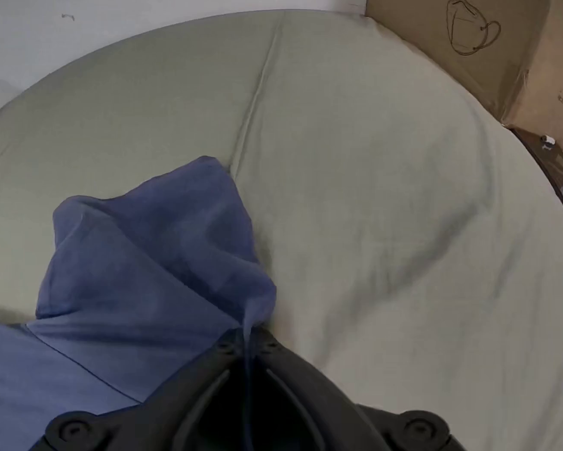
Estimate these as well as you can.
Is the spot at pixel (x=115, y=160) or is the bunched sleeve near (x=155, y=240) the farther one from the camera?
The spot at pixel (x=115, y=160)

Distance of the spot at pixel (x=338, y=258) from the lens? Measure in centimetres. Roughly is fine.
Approximately 15 cm

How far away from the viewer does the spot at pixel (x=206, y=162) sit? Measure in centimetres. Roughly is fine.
Approximately 17 cm

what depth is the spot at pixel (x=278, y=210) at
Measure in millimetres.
Approximately 161 mm

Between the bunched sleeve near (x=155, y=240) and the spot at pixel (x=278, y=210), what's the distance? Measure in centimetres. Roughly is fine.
Approximately 8 cm

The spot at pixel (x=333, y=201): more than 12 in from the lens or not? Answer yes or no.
No

